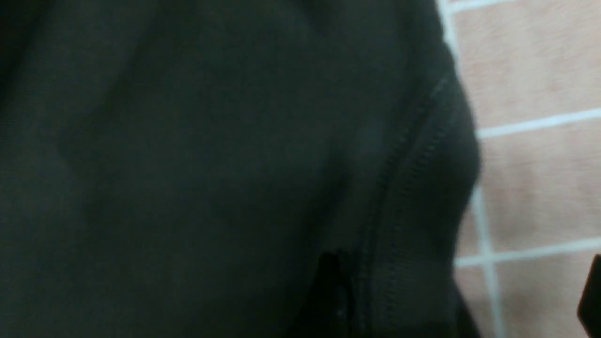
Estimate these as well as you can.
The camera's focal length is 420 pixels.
pixel x=16, y=47 / pixel x=512, y=34 distance (m) ... 0.17
distance pixel x=218, y=253 to pixel x=21, y=271 (m) ... 0.08
pixel x=512, y=34 distance from viewpoint (m) ... 0.12
estimated depth of pixel x=16, y=47 (m) ... 0.15
nearer of pixel x=52, y=124 and pixel x=484, y=93 ... pixel x=484, y=93
pixel x=21, y=271 depth beyond pixel x=368, y=92 (m) ... 0.03
